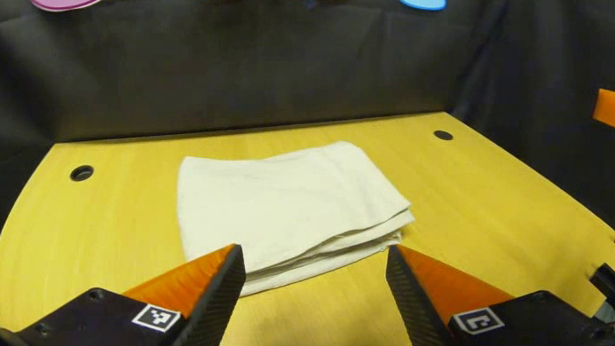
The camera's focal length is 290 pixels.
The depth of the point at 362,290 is 314 mm.
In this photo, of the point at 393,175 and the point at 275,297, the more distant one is the point at 393,175.
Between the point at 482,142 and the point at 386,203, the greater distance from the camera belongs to the point at 482,142.
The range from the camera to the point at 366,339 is 254 mm.
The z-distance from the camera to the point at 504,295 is 85 mm.
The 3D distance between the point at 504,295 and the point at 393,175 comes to 446 mm.
